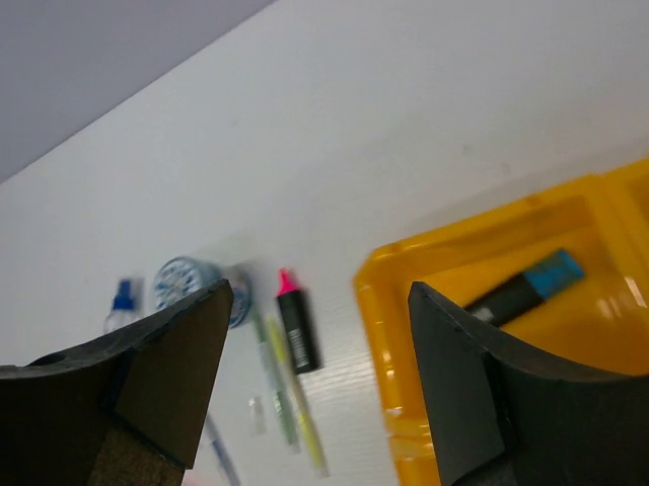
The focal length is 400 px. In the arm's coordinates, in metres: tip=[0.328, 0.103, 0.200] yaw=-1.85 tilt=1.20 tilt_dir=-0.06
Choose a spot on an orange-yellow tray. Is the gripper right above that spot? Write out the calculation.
Orange-yellow tray: pixel (377, 304)
Where the gripper would land: (447, 321)
Offset right in the picture ≈ -0.040 m
Offset up in the picture ≈ 0.012 m
Picture right, in the arm's axes = (cos(yaw), sin(yaw)) = (cos(-1.85), sin(-1.85)) = (-0.276, -0.961)
Picture up, in the arm's axes = (-sin(yaw), cos(yaw)) = (0.961, -0.276)
Move = offset right * picture right + offset up * picture up = -0.040 * (-0.276, -0.961) + 0.012 * (0.961, -0.276) = (0.023, 0.035) m
Goal = tip + move = (0.328, 0.103) + (0.023, 0.035) = (0.351, 0.138) m
Distance to move = sqrt(0.023^2 + 0.035^2) = 0.042 m
Lined up (within 0.02 m)? 0.042 >= 0.02, so no
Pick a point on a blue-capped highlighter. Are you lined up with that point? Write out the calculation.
Blue-capped highlighter: pixel (522, 289)
Where the gripper would land: (447, 321)
Offset right in the picture ≈ 0.058 m
Offset up in the picture ≈ 0.020 m
Picture right, in the arm's axes = (cos(yaw), sin(yaw)) = (cos(-1.85), sin(-1.85)) = (-0.276, -0.961)
Picture up, in the arm's axes = (-sin(yaw), cos(yaw)) = (0.961, -0.276)
Move = offset right * picture right + offset up * picture up = 0.058 * (-0.276, -0.961) + 0.020 * (0.961, -0.276) = (0.003, -0.061) m
Goal = tip + move = (0.328, 0.103) + (0.003, -0.061) = (0.331, 0.042) m
Distance to move = sqrt(0.003^2 + (-0.061)^2) = 0.061 m
Lined up (within 0.02 m)? 0.061 >= 0.02, so no
